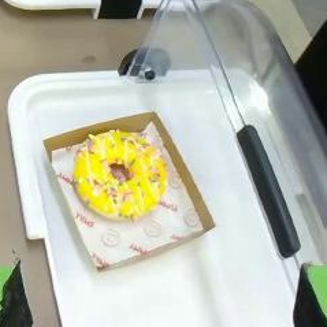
> Camera distance of the spot at pixel [64, 39]? No need to be exact. Answer in a sentence.
The depth of the spot at pixel [64, 39] is 583 mm.
> Estimate the camera's range to the spot at pixel [148, 130]. No need to be exact. Answer in a sentence.
Relative to the camera, the spot at pixel [148, 130] sits at a depth of 526 mm.
> Looking at this photo, what's the depth of the spot at pixel [66, 268]? No need to be exact. Answer in a sentence.
The camera is separated from the spot at pixel [66, 268] by 443 mm.
> Give me the depth of the yellow donut @ [119, 174]. No need to be exact. Answer in a sentence.
From the viewpoint of this photo, the yellow donut @ [119, 174] is 482 mm away.
> Say whether the spot at pixel [298, 33] is located less than 5000 mm from the camera that shot this.
yes
> How far away does the spot at pixel [233, 60] sit from the point where this was shot? No need to be exact. Answer in a sentence.
The spot at pixel [233, 60] sits 397 mm from the camera.
> Along the viewing direction, how far away is the spot at pixel [130, 134]? No need to be exact. Answer in a sentence.
From the viewpoint of this photo, the spot at pixel [130, 134] is 511 mm away.
> What's the z-distance of the spot at pixel [72, 194] from the camera? No need to be exact. Answer in a sentence.
The camera is separated from the spot at pixel [72, 194] by 475 mm.
